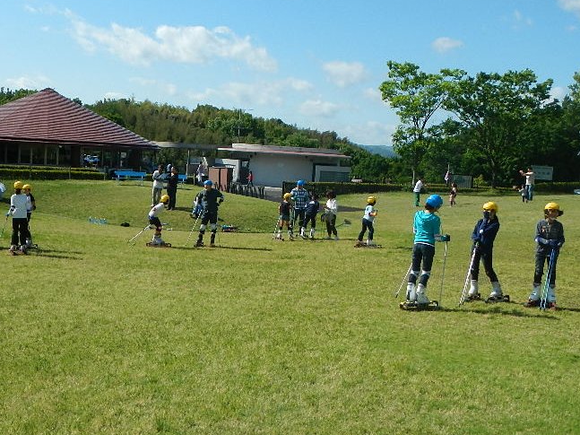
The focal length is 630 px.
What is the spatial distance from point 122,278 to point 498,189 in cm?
4324

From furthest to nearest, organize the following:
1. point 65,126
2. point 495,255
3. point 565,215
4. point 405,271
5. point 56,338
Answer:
point 65,126 → point 565,215 → point 495,255 → point 405,271 → point 56,338

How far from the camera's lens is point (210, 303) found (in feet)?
35.8

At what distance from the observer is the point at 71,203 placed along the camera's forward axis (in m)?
28.6

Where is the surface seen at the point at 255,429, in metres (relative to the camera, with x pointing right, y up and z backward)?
(-0.34, -2.00, -5.99)

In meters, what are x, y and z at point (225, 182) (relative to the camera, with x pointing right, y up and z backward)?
(-3.81, 2.05, -36.71)

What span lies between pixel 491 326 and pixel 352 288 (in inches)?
132

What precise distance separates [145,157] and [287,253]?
1453 inches

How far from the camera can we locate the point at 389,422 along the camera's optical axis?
630cm

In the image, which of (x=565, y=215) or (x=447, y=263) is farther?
(x=565, y=215)

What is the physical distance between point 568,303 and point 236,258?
25.5ft

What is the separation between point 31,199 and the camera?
15900 mm

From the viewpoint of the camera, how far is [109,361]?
7.65 metres

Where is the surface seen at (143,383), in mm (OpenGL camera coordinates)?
(-1634, -1853, -6940)

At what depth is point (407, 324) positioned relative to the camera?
10178 mm

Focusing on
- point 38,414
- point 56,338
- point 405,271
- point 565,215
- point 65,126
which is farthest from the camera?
point 65,126

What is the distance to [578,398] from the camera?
7.20 meters

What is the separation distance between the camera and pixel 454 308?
11.5 m

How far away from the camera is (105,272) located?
44.2 feet

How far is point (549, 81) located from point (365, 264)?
4155 centimetres

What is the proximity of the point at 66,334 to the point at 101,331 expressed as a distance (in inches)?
19.3

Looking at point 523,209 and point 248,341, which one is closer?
point 248,341

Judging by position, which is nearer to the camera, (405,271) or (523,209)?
(405,271)
